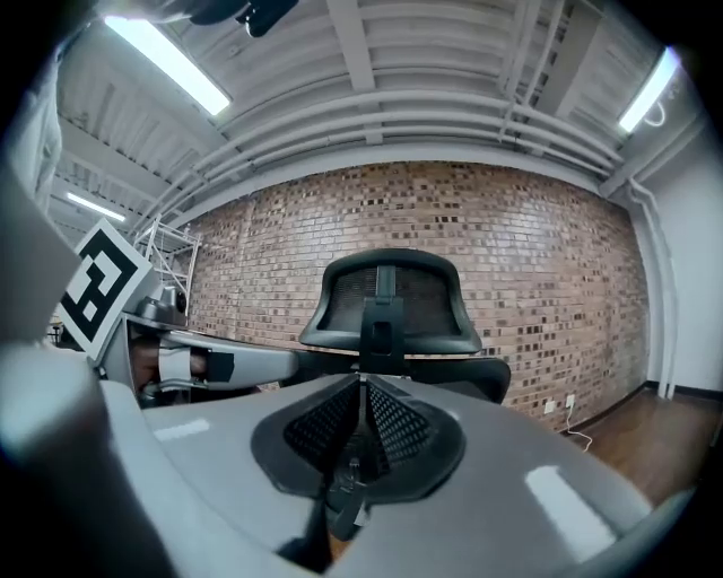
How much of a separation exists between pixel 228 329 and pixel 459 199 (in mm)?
2222

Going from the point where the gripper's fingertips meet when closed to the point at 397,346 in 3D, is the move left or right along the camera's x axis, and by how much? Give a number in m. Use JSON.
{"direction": "right", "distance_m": 0.053}

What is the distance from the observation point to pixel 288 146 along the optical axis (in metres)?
1.20

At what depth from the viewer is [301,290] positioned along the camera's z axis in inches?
47.90

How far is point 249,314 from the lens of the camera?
1285 millimetres

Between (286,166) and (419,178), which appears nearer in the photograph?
(419,178)

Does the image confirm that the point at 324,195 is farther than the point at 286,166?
No

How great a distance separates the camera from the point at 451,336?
0.27m

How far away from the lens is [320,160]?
1397 millimetres

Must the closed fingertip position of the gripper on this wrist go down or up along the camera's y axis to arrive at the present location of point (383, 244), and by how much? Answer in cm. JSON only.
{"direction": "up", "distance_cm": 36.6}

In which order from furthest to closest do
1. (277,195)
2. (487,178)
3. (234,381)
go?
(277,195) → (487,178) → (234,381)

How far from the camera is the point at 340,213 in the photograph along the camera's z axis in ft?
4.12

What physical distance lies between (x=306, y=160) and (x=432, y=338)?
1.93 m

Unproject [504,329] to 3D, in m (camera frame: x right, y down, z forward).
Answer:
(0.900, 0.252, 0.903)

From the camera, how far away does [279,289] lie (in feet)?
4.12

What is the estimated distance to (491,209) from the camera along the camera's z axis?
1.03m

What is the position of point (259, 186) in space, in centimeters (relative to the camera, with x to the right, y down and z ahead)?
(-112.7, -111.2, 151.5)

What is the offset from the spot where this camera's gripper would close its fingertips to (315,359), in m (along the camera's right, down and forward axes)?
(-0.082, 0.076, 0.190)

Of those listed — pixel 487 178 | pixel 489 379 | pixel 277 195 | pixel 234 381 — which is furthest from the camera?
pixel 277 195

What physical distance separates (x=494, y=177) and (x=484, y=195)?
25.9 centimetres

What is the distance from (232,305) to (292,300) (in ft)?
2.25

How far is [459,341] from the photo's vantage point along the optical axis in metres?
0.26

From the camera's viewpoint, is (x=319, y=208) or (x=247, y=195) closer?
(x=319, y=208)

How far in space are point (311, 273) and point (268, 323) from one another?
0.53 metres

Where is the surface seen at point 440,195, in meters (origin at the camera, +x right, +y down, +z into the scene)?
(0.571, -0.706, 1.129)

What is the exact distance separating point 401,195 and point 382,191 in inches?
6.15

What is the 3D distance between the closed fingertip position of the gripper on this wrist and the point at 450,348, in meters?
0.21
